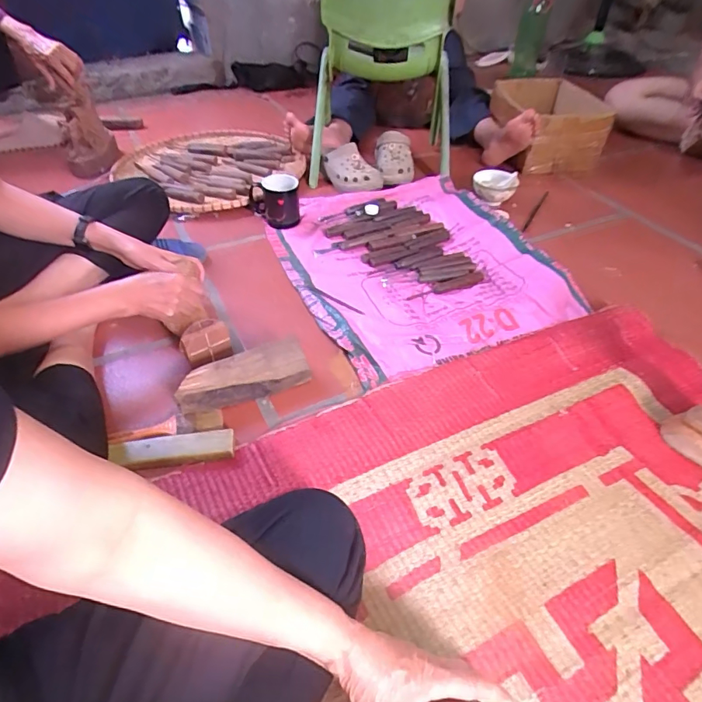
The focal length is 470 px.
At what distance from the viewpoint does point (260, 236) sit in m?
1.04

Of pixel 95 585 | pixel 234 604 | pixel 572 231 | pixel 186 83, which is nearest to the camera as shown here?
pixel 95 585

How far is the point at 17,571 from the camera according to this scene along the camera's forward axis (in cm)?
28.1

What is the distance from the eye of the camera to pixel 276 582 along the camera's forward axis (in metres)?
0.36

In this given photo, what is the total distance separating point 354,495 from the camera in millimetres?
611

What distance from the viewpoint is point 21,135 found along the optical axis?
1260mm

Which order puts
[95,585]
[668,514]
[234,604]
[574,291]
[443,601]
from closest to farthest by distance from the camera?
[95,585], [234,604], [443,601], [668,514], [574,291]

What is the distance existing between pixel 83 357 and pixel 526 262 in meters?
0.80

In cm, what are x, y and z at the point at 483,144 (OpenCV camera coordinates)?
(35.8, -56.0, 127.4)

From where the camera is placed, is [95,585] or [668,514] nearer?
[95,585]

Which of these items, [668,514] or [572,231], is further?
[572,231]

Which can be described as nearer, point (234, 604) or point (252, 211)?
point (234, 604)

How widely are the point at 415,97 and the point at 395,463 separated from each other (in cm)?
113.8

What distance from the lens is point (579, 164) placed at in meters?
1.22

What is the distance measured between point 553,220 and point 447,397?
617mm

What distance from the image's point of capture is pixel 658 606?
517 mm

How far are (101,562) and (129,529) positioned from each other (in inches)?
0.96

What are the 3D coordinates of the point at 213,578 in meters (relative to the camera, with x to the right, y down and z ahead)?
(-0.100, 0.165, 0.341)

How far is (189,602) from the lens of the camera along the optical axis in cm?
33.3

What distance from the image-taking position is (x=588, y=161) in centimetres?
121.4

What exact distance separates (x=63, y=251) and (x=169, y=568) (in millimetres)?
682

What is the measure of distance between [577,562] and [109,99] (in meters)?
1.79

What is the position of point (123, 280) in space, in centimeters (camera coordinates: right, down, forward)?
(-34.1, -10.5, 70.5)
